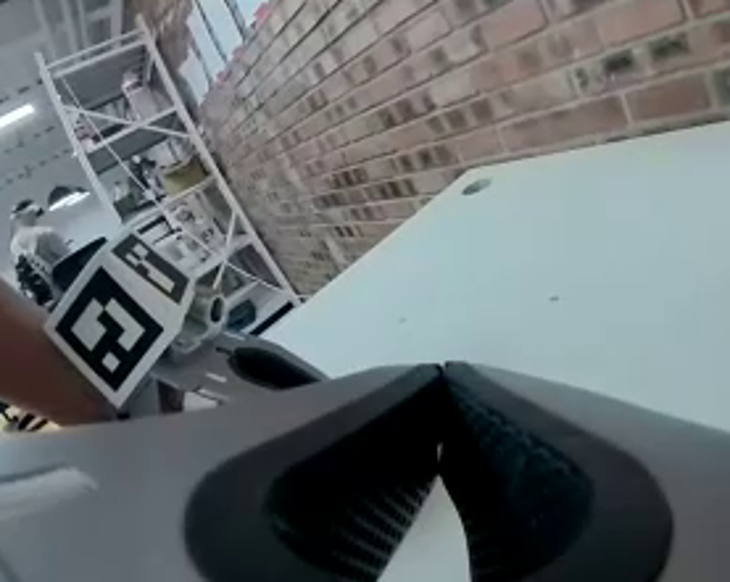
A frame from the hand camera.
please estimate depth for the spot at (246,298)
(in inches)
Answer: 99.1 in.
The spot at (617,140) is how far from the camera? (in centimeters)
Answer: 47.8 cm.
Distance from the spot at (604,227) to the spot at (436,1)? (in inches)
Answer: 19.3 in.
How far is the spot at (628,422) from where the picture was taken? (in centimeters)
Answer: 7.3 cm.
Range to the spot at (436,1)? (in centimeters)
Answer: 54.0 cm.
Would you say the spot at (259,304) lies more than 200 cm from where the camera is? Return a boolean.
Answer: True
